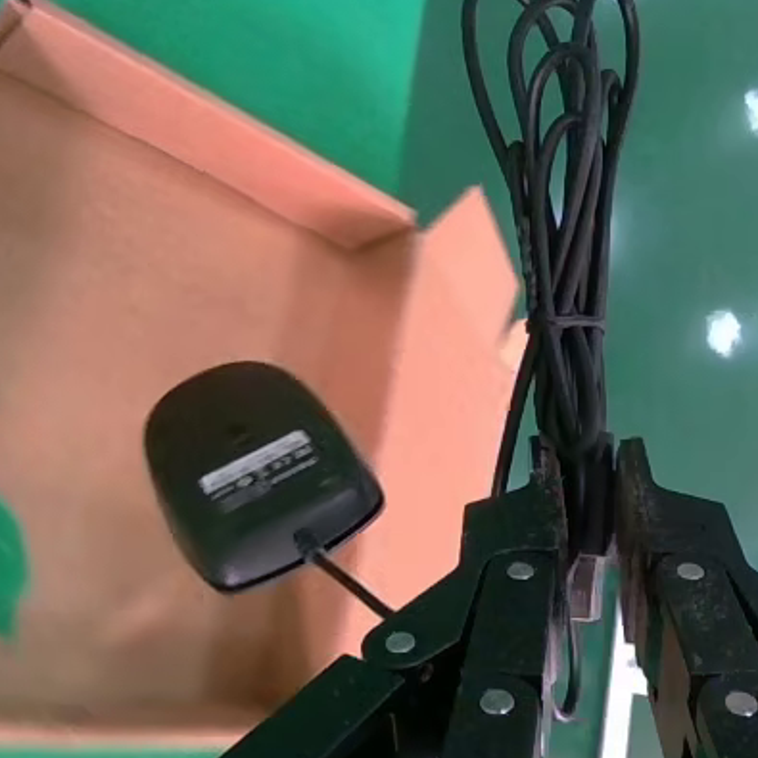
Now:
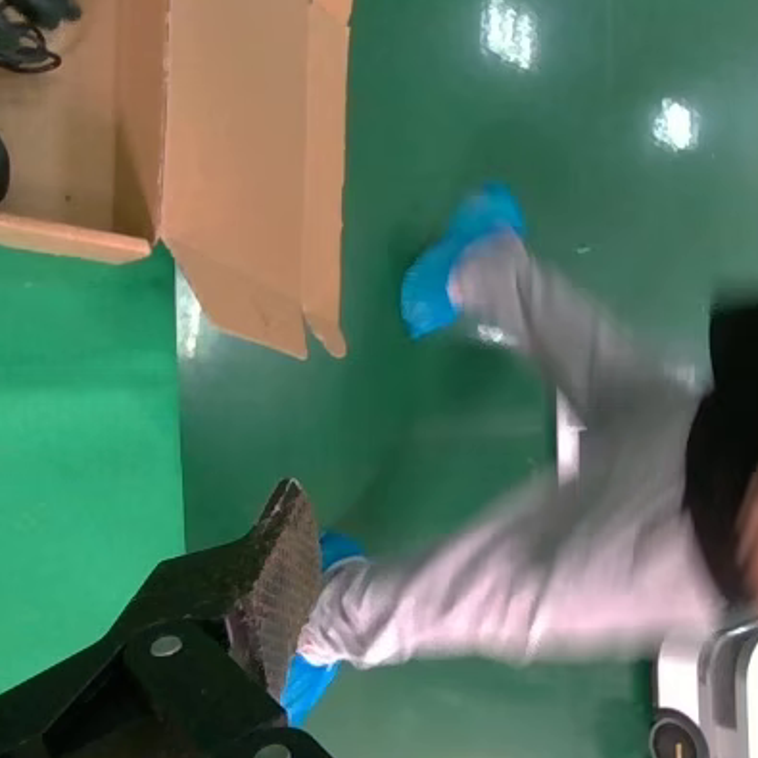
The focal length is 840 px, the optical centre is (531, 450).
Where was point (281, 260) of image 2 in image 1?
hidden
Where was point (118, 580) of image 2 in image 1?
out of view
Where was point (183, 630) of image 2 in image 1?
on the gripper
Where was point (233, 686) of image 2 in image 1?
on the gripper
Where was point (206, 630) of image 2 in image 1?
on the gripper
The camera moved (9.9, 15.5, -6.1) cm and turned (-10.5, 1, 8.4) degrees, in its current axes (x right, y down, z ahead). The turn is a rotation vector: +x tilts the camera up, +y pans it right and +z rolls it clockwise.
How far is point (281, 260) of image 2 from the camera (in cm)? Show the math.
Same point in image 1: hidden, so can't triangulate
Estimated depth ~ 56.2 cm
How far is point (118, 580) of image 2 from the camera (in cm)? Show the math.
Same point in image 1: out of view, so can't triangulate
Estimated depth ~ 45.9 cm
